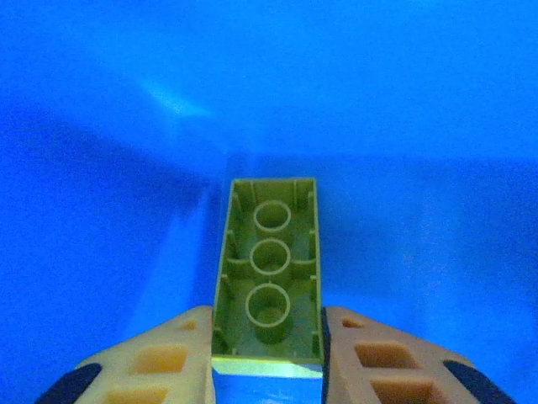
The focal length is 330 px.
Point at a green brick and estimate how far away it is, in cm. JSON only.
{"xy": [267, 334], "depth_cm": 8.9}
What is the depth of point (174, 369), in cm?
7.1
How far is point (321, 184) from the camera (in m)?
0.133
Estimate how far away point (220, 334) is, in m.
0.077
